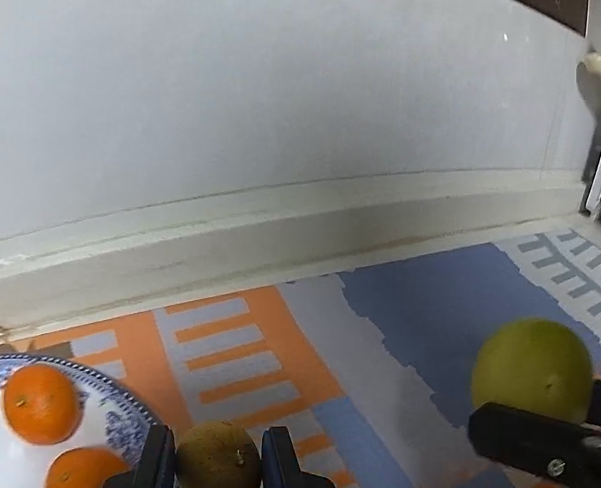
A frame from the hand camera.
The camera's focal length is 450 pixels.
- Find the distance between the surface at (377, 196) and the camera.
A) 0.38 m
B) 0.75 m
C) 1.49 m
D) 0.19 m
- A)
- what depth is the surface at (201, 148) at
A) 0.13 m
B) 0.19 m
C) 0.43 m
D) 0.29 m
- D)
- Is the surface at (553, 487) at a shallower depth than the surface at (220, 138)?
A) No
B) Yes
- B)
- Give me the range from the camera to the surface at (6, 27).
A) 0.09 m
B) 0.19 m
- B)
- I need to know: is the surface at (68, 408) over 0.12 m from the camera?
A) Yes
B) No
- A)
